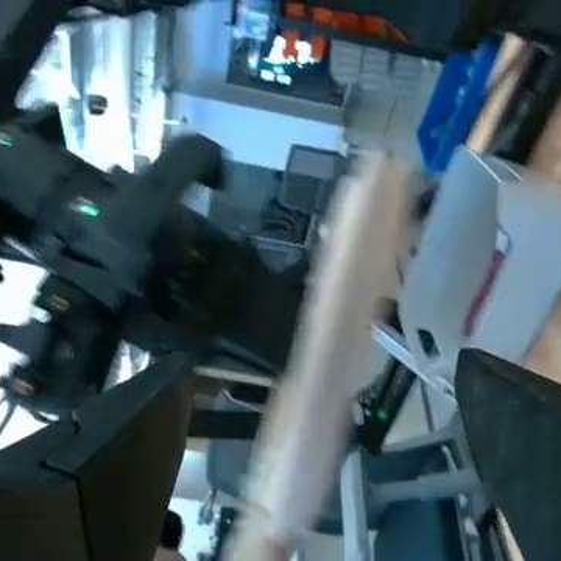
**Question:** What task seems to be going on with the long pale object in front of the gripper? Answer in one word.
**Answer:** Unclear

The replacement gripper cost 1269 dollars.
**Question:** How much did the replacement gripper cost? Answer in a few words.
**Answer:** 1269 dollars

**Question:** What's the remaining forward stroke to the beige strip at (328, 359) in mm?
**Answer:** 24 millimeters

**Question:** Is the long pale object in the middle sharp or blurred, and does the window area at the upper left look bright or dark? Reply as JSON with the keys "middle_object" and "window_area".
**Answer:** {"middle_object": "blurred", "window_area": "bright"}

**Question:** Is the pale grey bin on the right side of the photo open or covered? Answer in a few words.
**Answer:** Open, with no lid

